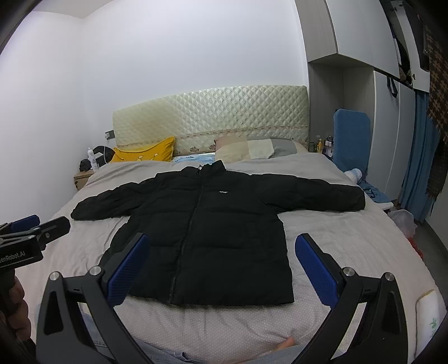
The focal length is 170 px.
Q1. When you look at this photo, can you tell me which of the two, the surface at (265,301) or the surface at (255,208), is positioned farther away from the camera that took it?
A1. surface at (255,208)

Q2. When you look at this photo, can you tell me which of the two, the surface at (82,175) or the surface at (322,222), is positioned farther away from the camera that took it?
A2. surface at (82,175)

Q3. When you look at this photo, can you tell me which of the two, the surface at (146,308) or the surface at (356,198), is positioned farther away from the camera that took it?
A3. surface at (356,198)

Q4. If I'm looking through this camera, how far away is the surface at (244,118), in mm?
A4. 1283

Q5. Please determine how far apart the surface at (244,118) and the surface at (146,308) are. Use mm.
A5. 1324

Q6. How far is the surface at (322,222) located from the surface at (265,301), in mm?
A6. 361

Q7. Straight-line distance, the surface at (255,208) to the surface at (82,175), in mm?
A7. 1605

